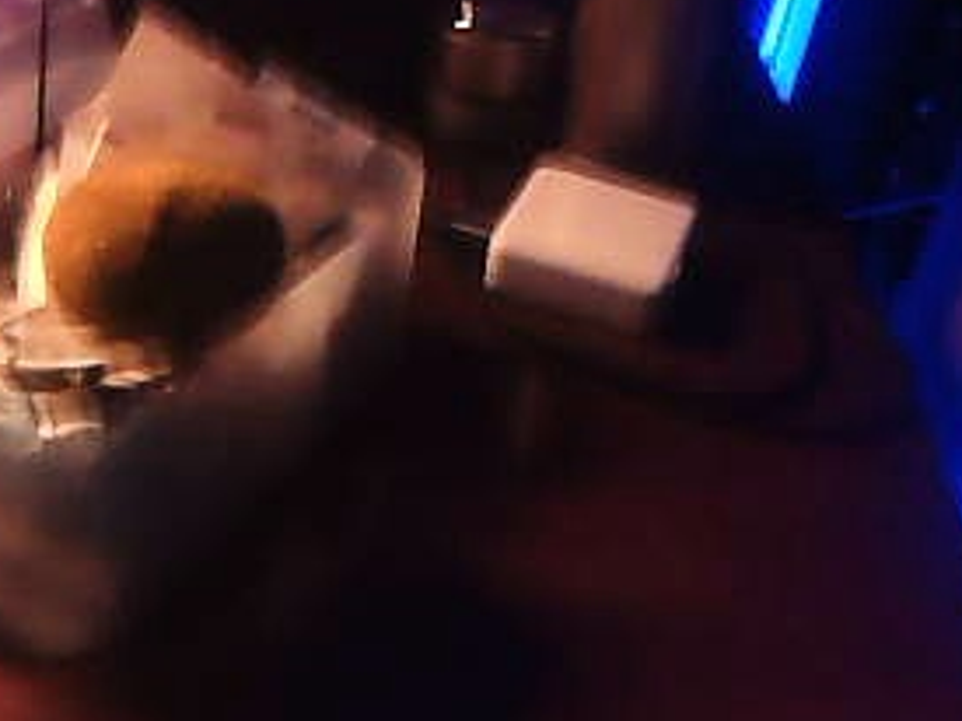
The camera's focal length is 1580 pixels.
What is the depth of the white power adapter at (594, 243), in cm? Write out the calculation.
Physical size ≈ 8.0 cm
Opposite edges: (506, 214), (678, 272)
Apparent size = √((678 - 506)² + (272 - 214)²) = 182 px
Depth = focal length · physical size / apparent size = 1580 · 8.0 / 182 = 69.5 cm
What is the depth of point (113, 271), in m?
0.460
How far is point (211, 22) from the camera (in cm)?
85.4
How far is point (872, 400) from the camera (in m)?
0.677
